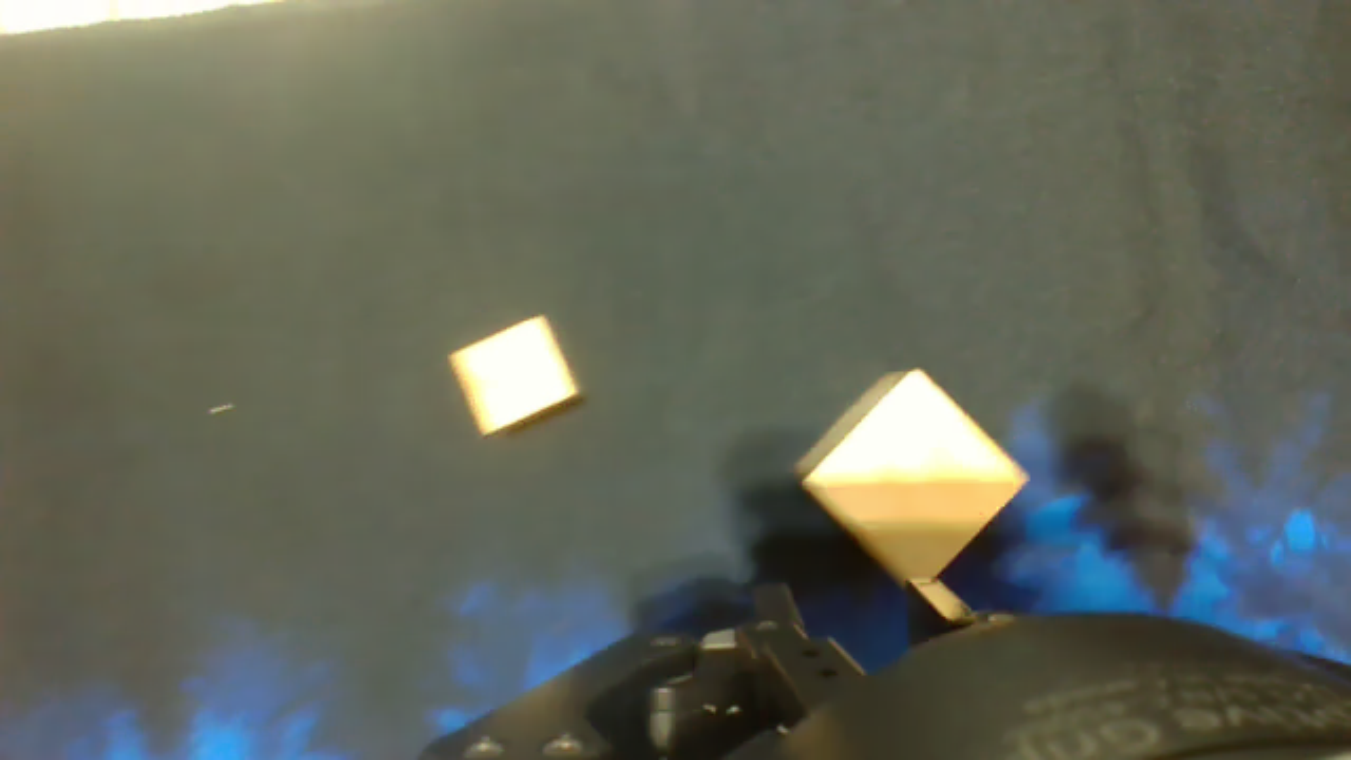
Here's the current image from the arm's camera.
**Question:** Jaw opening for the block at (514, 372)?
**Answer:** 0.035 m

